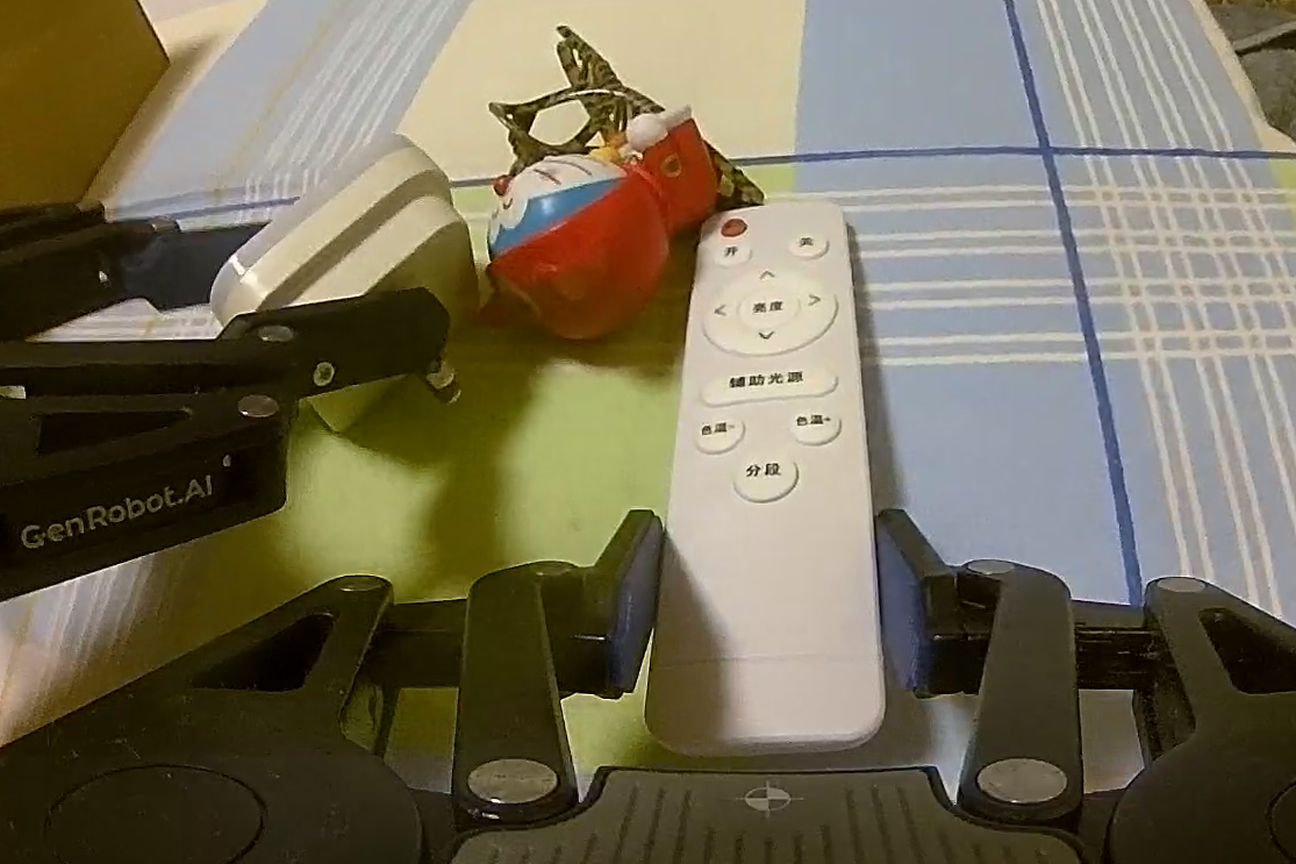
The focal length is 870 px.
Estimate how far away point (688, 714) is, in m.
0.12
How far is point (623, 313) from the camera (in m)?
0.20
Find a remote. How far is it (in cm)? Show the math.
Pixel: (775, 449)
Edge pixels: (670, 479), (870, 472)
Size in pixels = √((870 − 670)² + (479 − 472)²) = 200 px
Real size ≈ 3.4 cm
Distance = focal length × real size ÷ size in pixels = 870 × 3.4 ÷ 200 = 14.8 cm
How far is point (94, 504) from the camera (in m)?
0.09
